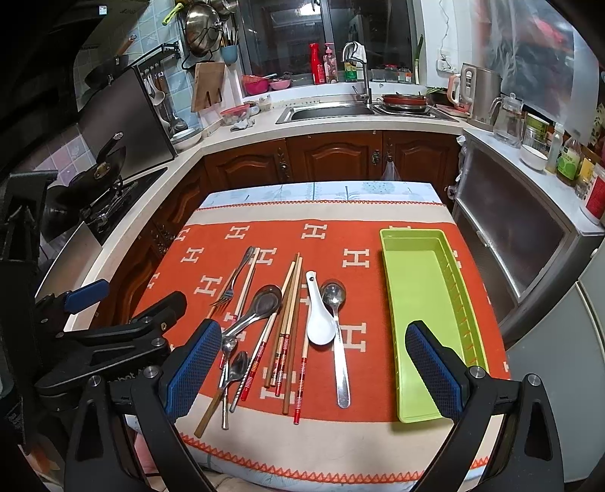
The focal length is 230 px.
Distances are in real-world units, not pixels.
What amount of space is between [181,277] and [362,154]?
0.769 metres

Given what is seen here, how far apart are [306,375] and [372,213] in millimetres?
361

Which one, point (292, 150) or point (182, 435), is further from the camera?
point (292, 150)

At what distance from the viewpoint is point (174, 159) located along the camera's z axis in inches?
29.67

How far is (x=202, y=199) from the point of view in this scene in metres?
0.848

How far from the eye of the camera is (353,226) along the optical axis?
1.538 ft

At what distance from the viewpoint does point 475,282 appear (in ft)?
1.097

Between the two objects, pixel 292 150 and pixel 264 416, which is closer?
pixel 264 416

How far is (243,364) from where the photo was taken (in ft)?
0.930

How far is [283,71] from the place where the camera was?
1054mm

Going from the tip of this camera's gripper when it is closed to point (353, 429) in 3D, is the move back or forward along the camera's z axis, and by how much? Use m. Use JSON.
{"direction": "forward", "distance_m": 0.091}

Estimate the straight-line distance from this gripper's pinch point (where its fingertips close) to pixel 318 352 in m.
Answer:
0.192

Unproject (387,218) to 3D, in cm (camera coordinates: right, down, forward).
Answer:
(16.1, -8.9, 47.6)

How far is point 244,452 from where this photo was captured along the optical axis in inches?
8.09

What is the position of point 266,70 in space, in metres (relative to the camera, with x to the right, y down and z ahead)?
(-0.284, -1.160, 1.054)

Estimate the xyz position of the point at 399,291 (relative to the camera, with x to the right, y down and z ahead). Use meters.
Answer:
(0.138, 0.051, 0.347)

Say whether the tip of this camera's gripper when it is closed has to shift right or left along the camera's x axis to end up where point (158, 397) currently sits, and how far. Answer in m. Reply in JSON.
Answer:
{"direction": "left", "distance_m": 0.054}

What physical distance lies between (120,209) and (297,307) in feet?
2.100

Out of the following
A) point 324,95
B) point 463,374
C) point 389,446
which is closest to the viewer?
point 463,374

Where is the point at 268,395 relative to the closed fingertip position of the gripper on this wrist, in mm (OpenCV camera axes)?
(-59, 141, 133)

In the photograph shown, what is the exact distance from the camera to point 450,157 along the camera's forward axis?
0.804 m

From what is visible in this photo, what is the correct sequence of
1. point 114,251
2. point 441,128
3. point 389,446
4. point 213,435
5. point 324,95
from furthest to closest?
point 324,95
point 441,128
point 114,251
point 213,435
point 389,446

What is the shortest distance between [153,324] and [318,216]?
0.433 meters

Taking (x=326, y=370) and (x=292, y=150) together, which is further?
(x=292, y=150)

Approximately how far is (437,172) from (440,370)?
103.0cm

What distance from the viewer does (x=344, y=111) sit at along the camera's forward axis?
3.046ft

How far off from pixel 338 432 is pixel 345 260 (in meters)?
0.278
